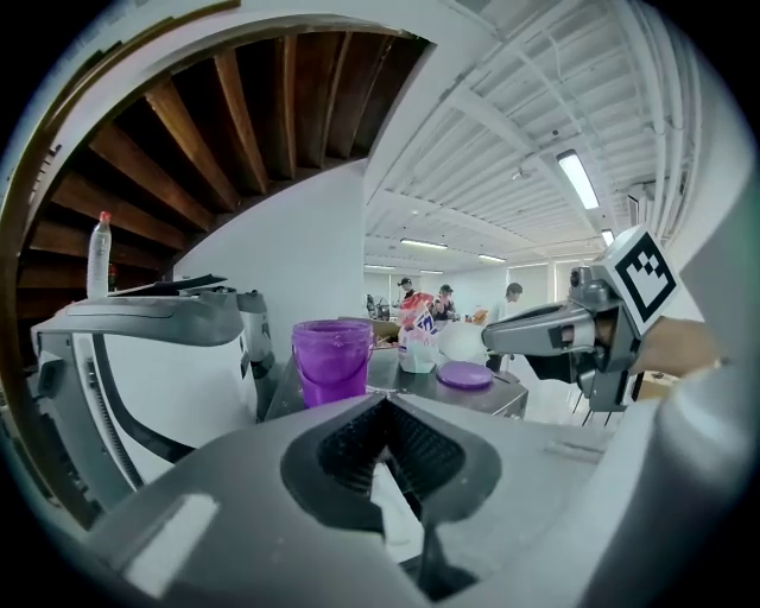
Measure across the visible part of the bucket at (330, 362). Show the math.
Actual size ≈ 14.3 cm
Opposite edges: (294, 365), (369, 359)
Apparent size = √((369 - 294)² + (365 - 359)²) = 75 px
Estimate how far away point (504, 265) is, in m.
4.575
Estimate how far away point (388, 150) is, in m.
1.253
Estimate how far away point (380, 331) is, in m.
1.250
